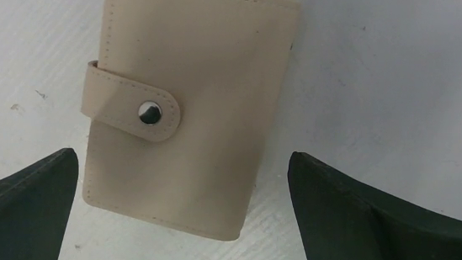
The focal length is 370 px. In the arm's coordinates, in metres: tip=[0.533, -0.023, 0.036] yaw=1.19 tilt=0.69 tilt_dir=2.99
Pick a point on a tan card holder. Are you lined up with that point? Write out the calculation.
Tan card holder: pixel (185, 75)
Spot straight below the gripper: (183, 154)
Gap right in the picture: about 0.001 m
Gap up in the picture: about 0.034 m
Picture right, in the arm's axes = (cos(yaw), sin(yaw)) = (cos(1.19), sin(1.19)) = (0.372, 0.928)
Picture up, in the arm's axes = (-sin(yaw), cos(yaw)) = (-0.928, 0.372)
Move = gap right * picture right + gap up * picture up = 0.001 * (0.372, 0.928) + 0.034 * (-0.928, 0.372) = (-0.031, 0.014) m
Goal = tip + move = (0.533, -0.023) + (-0.031, 0.014) = (0.502, -0.009) m
Length of the move = sqrt((-0.031)^2 + 0.014^2) = 0.034 m
Lined up (within 0.02 m)? 0.034 >= 0.02, so no
